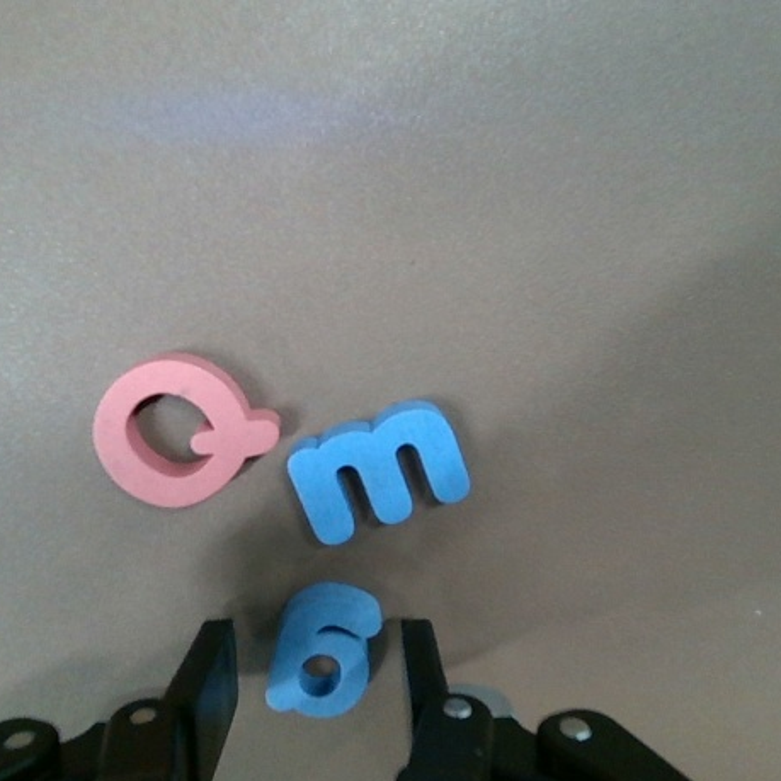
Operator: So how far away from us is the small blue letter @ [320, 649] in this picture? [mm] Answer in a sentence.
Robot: In camera coordinates, the small blue letter @ [320, 649] has a depth of 156 millimeters.
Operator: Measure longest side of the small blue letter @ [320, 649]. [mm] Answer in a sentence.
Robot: Tip to tip, the small blue letter @ [320, 649] measures about 34 millimeters.
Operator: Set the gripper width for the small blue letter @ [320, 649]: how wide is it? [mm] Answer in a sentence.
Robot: The width across the small blue letter @ [320, 649] works out to 22 millimeters.
